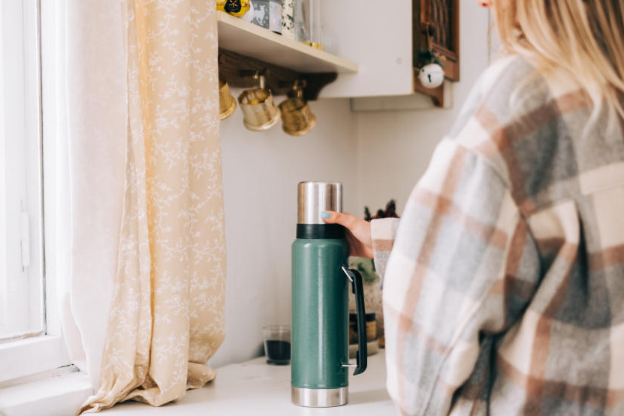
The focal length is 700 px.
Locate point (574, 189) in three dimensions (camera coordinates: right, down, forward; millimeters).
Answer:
(290, -20, 771)

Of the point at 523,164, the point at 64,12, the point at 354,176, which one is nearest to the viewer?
the point at 523,164

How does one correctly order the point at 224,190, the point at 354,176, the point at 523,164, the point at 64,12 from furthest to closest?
the point at 354,176 > the point at 224,190 > the point at 64,12 > the point at 523,164

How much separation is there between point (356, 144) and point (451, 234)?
148 cm

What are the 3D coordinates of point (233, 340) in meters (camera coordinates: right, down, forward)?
(-0.18, 0.30, 1.56)

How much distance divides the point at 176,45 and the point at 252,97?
0.35 meters

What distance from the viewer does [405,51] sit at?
1.67 meters

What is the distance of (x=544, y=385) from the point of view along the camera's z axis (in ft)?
2.60

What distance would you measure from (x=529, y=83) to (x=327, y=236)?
466mm

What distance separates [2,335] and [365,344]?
1.92ft

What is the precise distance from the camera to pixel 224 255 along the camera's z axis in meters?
1.26

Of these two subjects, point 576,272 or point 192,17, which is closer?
point 576,272

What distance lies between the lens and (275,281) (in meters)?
1.74

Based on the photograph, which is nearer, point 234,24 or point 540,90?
point 540,90

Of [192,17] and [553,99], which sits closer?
[553,99]

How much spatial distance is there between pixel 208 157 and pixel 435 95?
990 millimetres

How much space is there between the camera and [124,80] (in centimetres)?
108

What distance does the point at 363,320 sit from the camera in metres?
1.11

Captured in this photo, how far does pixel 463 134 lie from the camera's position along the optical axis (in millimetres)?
793

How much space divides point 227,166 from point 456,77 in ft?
2.87

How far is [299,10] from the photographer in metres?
1.54

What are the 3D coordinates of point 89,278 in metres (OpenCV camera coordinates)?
(-0.34, 0.11, 1.05)

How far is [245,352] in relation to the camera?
1.61 metres
